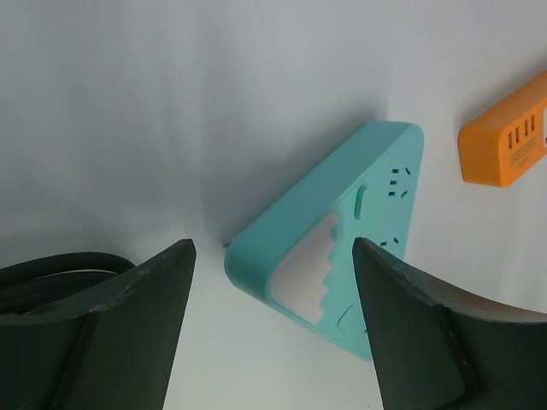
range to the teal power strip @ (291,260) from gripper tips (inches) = 0.5
